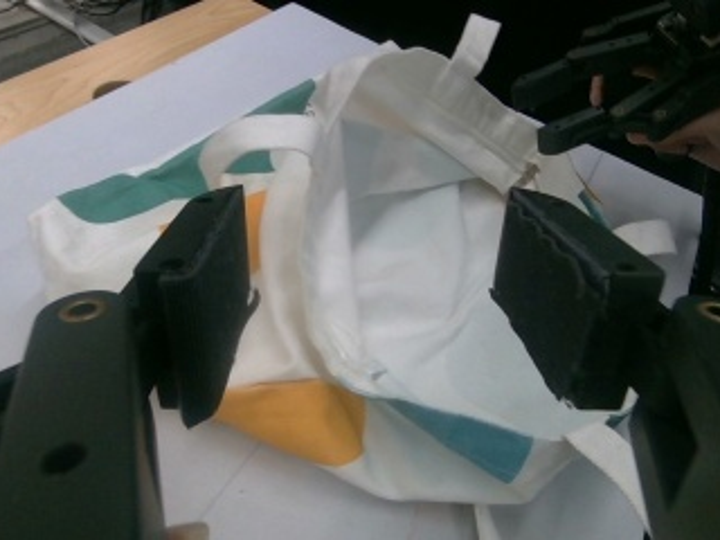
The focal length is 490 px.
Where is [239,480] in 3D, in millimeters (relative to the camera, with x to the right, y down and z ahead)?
(-62, 108, 248)

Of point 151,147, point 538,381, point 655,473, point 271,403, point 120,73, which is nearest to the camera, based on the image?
point 655,473

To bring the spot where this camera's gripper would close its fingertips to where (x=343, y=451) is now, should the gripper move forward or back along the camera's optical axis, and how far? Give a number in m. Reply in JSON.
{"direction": "forward", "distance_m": 0.139}

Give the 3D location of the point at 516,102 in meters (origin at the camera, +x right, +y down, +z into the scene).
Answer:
(0.112, -0.121, 0.355)

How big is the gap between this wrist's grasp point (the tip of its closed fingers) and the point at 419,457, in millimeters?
190

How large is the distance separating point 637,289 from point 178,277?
73mm

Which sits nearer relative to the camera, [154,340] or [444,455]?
[154,340]

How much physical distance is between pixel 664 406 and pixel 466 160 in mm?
340

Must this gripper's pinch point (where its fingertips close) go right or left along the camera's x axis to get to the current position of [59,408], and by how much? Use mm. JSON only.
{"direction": "left", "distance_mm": 36}

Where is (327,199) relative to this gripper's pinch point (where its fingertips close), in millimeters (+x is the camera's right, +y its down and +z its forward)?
(-21, -38, 189)

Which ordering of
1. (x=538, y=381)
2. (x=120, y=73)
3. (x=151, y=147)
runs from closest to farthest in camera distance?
(x=538, y=381), (x=151, y=147), (x=120, y=73)

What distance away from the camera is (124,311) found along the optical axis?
7.4 centimetres

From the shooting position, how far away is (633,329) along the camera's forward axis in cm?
8.1

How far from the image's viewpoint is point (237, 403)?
0.797ft

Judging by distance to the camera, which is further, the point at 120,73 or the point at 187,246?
the point at 120,73

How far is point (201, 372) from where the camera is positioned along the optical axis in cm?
8.4

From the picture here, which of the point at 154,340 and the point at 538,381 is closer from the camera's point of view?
the point at 154,340

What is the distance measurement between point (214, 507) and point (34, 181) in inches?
10.54

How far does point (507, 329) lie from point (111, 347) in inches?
12.14

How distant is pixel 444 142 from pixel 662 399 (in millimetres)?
330

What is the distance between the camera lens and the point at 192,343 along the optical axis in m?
0.081

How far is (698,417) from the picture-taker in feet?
0.208

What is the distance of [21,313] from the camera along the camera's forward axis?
28.0cm

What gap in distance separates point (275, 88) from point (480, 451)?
0.379 m

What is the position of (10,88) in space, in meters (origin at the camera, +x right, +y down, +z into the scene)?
(-0.319, -0.166, 0.431)

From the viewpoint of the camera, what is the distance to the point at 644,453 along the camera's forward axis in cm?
7.5

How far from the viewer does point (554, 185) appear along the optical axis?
404 millimetres
